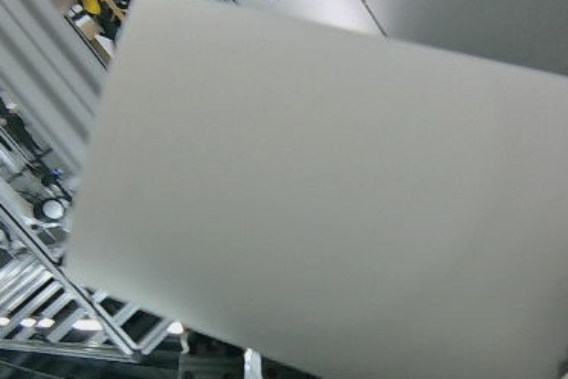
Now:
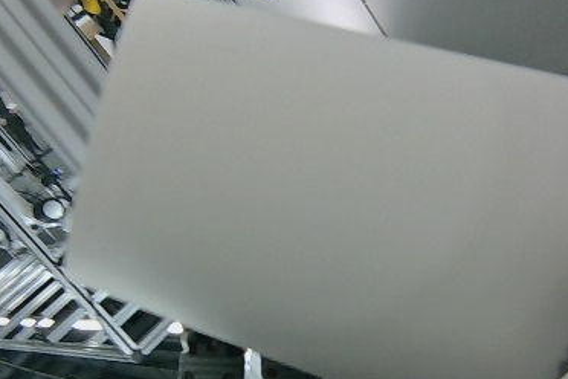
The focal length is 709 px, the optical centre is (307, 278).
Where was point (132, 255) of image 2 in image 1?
moved
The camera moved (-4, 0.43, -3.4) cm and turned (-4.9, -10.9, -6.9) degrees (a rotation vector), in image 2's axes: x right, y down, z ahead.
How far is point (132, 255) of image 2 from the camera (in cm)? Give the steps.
Match in image 1: it moved, so can't triangulate
Estimated depth ≈ 12.9 cm
